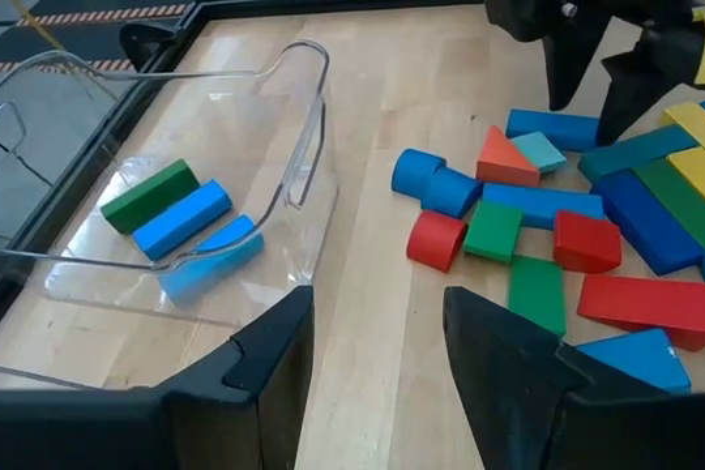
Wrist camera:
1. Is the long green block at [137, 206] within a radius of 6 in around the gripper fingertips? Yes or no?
No.
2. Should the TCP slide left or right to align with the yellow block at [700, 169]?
Right, as far as I can tell.
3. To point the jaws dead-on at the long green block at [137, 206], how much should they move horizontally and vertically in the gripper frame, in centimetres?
Go 17.0 cm to the left and 3.3 cm down.
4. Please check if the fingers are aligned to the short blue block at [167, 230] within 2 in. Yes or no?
No.
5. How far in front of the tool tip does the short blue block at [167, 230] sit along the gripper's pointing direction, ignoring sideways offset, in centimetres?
About 19.8 cm.
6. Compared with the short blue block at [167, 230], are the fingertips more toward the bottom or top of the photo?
The fingertips are closer to the bottom edge than the short blue block at [167, 230].
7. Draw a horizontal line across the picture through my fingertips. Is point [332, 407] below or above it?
In the picture, point [332, 407] is below the fingertips.
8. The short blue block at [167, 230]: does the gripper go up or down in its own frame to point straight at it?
Move down.
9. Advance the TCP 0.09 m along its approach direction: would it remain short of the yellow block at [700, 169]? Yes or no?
Yes.
